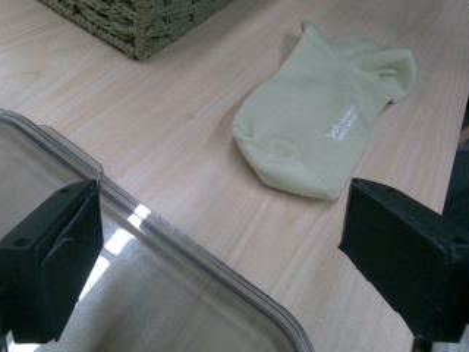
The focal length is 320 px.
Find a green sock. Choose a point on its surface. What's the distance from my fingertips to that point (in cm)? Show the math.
Where the fingertips would meet: pixel (219, 197), depth ≈ 11.4 cm
Green sock: pixel (321, 125), depth ≈ 20.3 cm
Ahead = object depth − fingertip depth = 20.3 − 11.4 = 8.9 cm
Right of the fingertips ≈ 7.3 cm
Down from the fingertips ≈ -4.0 cm
Straight-line distance = √(ahead² + right² + down²) = √(8.9² + 7.3² + (-4.0)²) = 12.2 cm
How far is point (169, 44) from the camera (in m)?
0.22
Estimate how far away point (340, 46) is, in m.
0.26
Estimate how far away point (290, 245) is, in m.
0.15
